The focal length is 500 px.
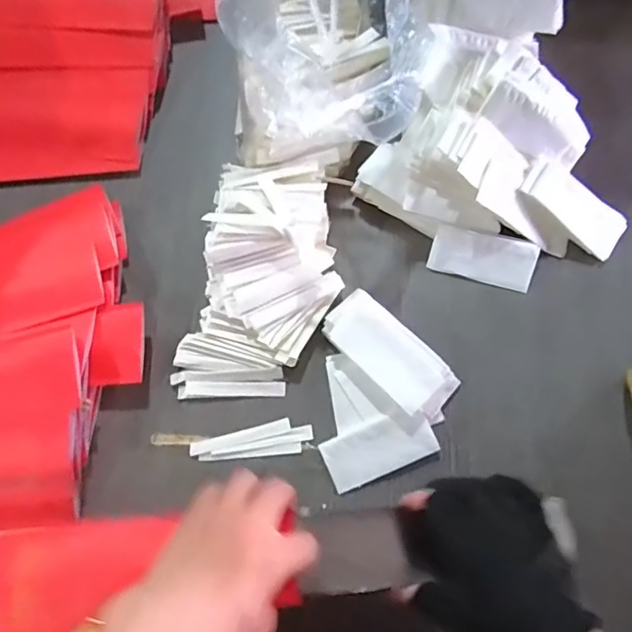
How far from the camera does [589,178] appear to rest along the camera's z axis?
502 mm

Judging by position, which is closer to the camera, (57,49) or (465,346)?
(465,346)

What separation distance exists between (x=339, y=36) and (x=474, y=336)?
0.34 metres

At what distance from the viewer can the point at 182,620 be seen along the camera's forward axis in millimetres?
271

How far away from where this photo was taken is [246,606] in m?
0.28

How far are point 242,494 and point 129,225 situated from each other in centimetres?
32.5

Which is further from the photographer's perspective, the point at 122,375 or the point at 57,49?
the point at 57,49

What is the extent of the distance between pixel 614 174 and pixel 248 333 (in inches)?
15.37

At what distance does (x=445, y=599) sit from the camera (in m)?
0.35

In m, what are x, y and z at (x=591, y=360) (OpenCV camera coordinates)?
(0.248, 0.040, 0.454)

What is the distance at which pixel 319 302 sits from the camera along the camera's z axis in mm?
474

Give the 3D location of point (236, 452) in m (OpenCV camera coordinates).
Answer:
(-0.071, 0.122, 0.450)

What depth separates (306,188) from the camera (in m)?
0.47

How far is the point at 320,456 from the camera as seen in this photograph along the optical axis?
1.458ft

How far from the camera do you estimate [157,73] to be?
56.6cm

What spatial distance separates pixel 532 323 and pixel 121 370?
1.252 feet

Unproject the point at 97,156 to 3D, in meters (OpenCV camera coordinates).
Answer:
(-0.240, -0.175, 0.555)

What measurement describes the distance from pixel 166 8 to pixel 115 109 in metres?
0.14

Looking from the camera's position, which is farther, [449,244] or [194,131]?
[194,131]

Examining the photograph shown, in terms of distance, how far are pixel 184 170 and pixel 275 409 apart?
28.6 cm

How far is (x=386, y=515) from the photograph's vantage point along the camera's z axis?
41.0 cm
